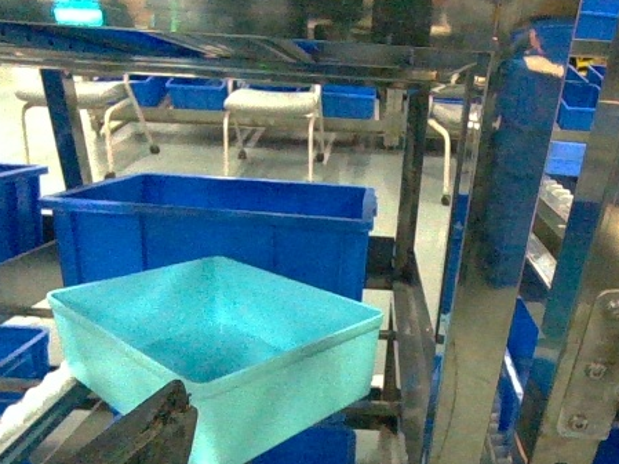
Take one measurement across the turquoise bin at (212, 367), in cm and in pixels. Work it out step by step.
Real span: about 31.8 cm
Endpoints: (95, 392), (377, 332)
Span in pixels = sqrt((377 - 95)^2 + (392 - 332)^2) = 288 px
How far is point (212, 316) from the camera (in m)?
0.829
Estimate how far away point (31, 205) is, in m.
1.117
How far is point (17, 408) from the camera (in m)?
0.587
